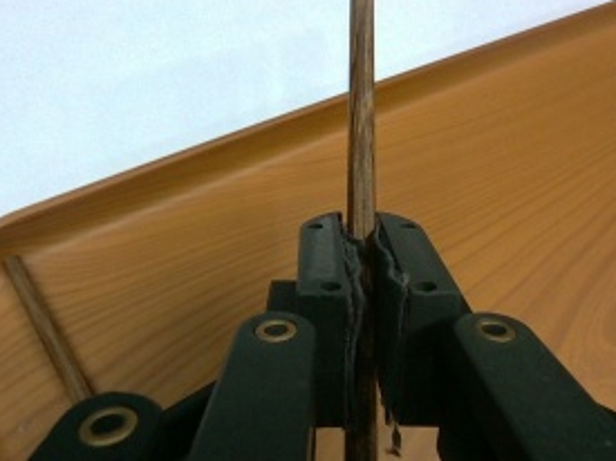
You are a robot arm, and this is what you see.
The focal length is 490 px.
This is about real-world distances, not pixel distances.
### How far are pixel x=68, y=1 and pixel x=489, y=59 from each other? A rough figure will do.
18 centimeters

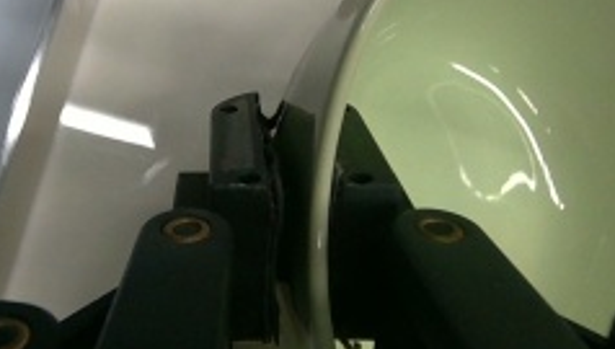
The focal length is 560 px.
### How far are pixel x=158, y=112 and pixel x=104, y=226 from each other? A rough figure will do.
3 centimeters

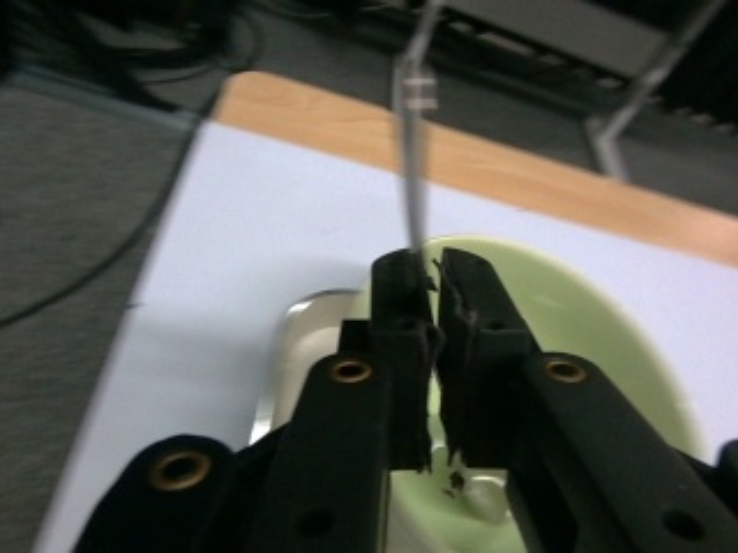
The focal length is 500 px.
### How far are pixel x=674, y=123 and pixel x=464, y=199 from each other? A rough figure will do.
226 centimeters

